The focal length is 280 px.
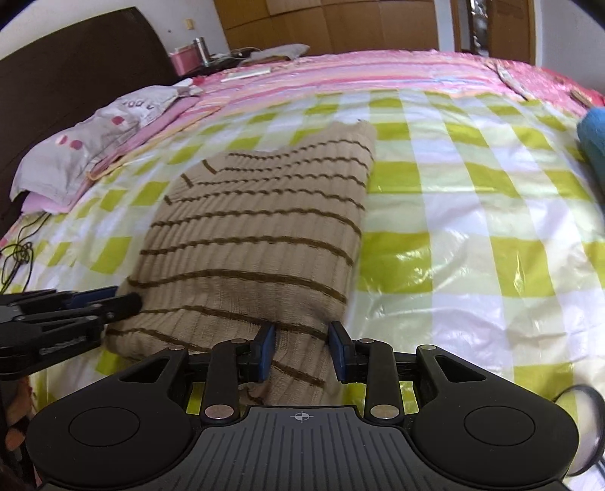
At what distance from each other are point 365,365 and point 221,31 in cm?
261.5

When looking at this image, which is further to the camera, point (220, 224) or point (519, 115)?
point (519, 115)

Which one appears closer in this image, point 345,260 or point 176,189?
point 345,260

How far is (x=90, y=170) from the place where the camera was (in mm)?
513

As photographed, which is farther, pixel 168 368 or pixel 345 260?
pixel 345 260

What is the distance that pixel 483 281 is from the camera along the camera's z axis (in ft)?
0.586

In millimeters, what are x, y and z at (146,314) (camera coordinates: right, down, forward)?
(-111, 38, 176)

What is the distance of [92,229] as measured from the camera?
34.4 centimetres

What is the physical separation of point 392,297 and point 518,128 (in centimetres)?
35.8

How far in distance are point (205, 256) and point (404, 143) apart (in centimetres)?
27.4

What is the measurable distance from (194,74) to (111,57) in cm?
52.0

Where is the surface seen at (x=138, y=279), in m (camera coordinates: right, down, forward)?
(-0.129, 0.014, 0.195)

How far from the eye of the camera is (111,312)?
163mm

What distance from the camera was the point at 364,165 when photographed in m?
0.237

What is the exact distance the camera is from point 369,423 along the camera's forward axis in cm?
5.5

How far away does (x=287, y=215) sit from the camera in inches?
7.60

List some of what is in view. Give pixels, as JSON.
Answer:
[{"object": "dark headboard", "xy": [76, 60]}, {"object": "black cable", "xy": [15, 257]}]

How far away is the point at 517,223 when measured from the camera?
0.655 feet
